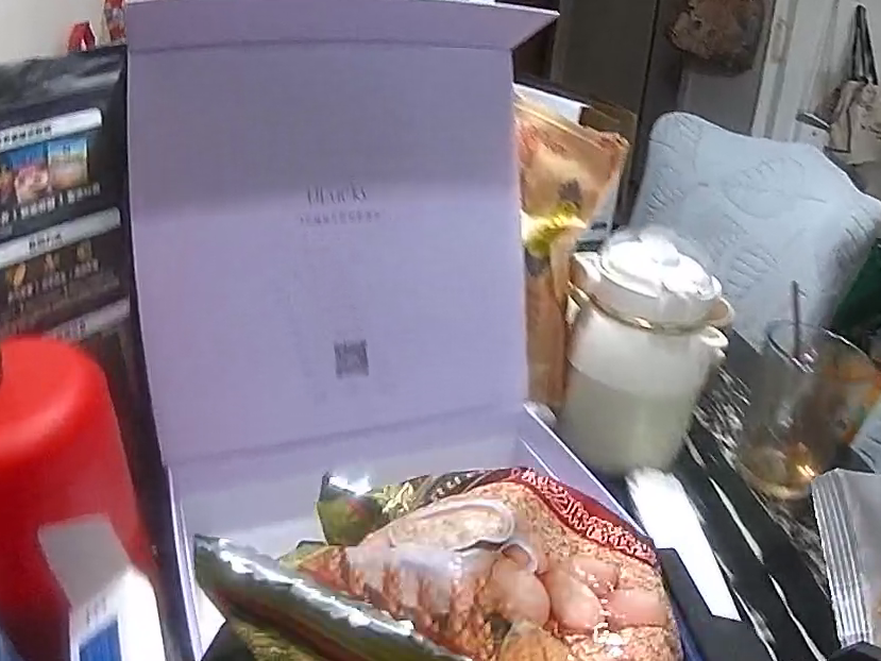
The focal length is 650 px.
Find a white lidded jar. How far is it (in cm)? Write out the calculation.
Location: (644, 350)
Edge pixels: (635, 470), (656, 231)
Size in the image = √((656 − 635)² + (470 − 231)²) = 240 px
True size ≈ 15.8 cm
Distance = focal length × true size ÷ size in the image = 650 × 15.8 ÷ 240 = 42.8 cm
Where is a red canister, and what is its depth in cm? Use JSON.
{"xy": [6, 456], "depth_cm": 18.4}
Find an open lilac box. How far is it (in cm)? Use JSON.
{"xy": [325, 265], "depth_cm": 33.7}
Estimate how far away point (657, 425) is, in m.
0.417
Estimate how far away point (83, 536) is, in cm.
20.4
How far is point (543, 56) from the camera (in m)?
3.557
